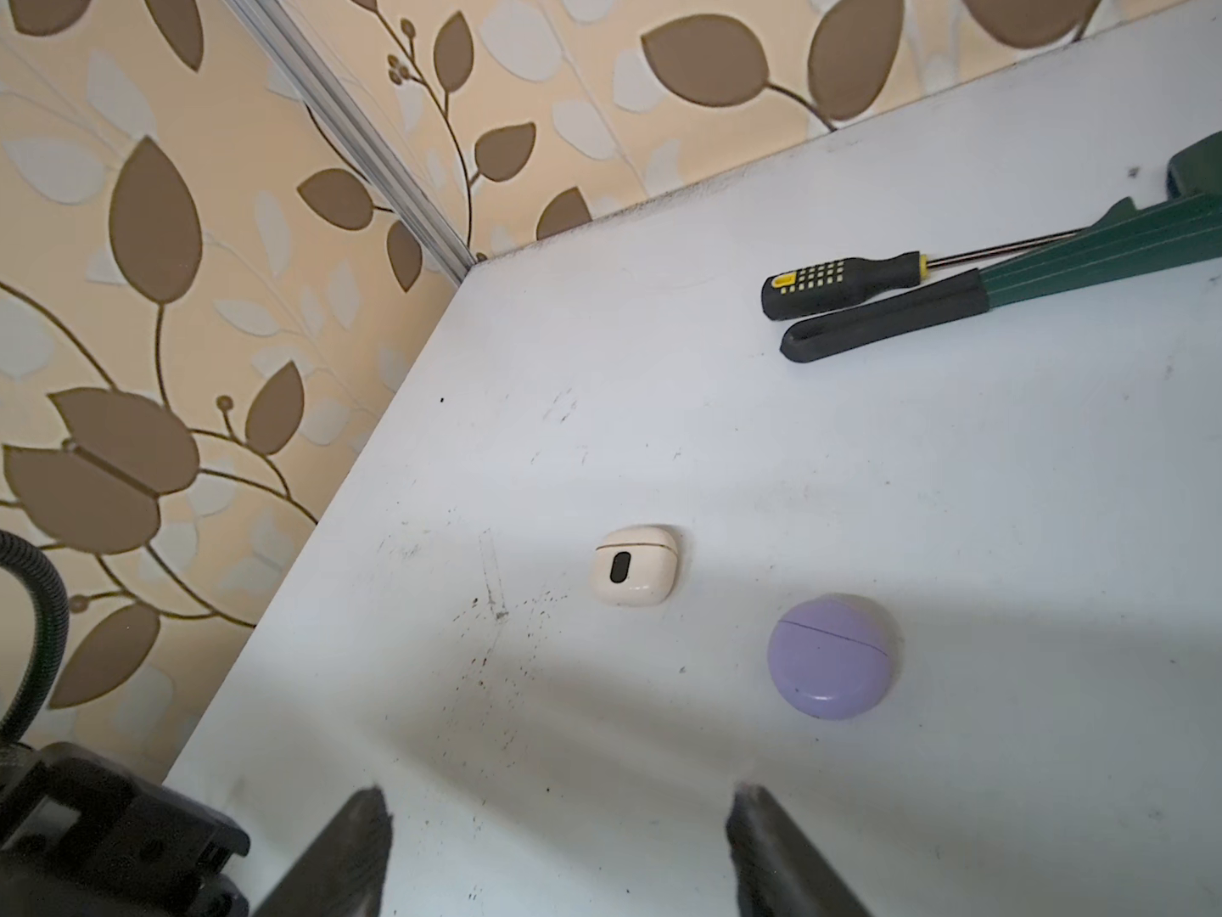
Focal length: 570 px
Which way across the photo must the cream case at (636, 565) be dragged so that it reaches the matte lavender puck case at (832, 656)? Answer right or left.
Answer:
Right
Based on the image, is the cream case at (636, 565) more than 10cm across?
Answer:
No
